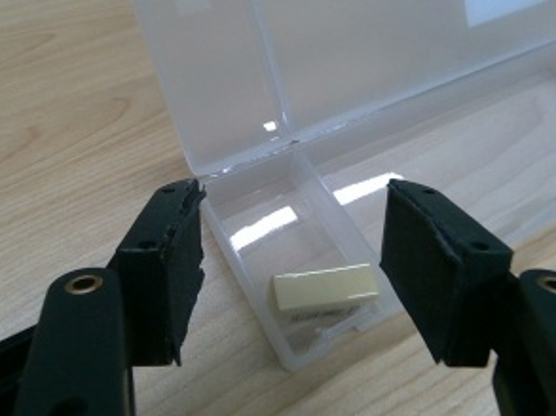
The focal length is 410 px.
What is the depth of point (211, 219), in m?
0.155
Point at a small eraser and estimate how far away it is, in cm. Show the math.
Location: (340, 287)
Opposite edges: (276, 296), (376, 283)
Apparent span = √((376 - 276)² + (296 - 283)²) = 101 px
Real span ≈ 3.6 cm
Depth = focal length · real span / apparent span = 410 · 3.6 / 101 = 14.6 cm
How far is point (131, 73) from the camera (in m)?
0.207
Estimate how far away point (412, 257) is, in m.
0.088
